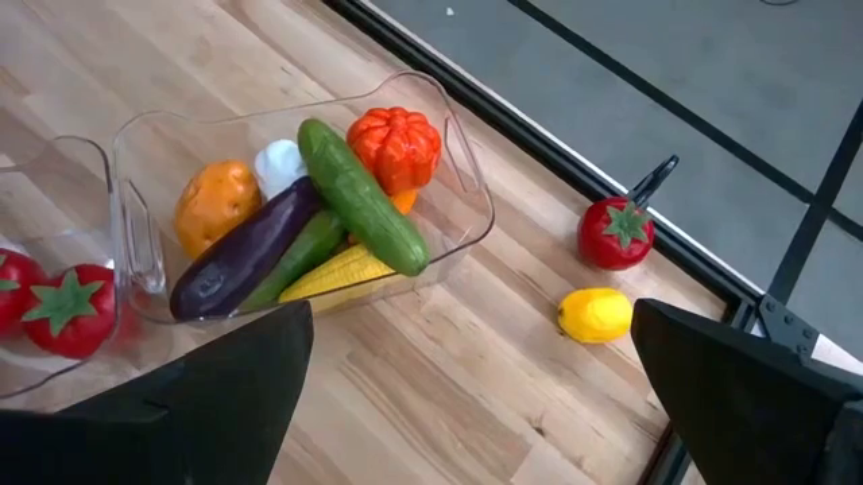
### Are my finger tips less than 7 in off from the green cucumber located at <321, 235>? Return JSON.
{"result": false}

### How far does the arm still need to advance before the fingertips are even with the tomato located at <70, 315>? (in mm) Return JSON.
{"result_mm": 175}

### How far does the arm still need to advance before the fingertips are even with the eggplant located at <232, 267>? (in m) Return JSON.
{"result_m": 0.19}

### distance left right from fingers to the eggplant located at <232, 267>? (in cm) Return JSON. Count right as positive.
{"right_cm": -16}

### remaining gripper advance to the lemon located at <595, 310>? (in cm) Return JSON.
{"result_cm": 24}

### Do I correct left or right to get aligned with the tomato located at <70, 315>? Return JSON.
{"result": "left"}

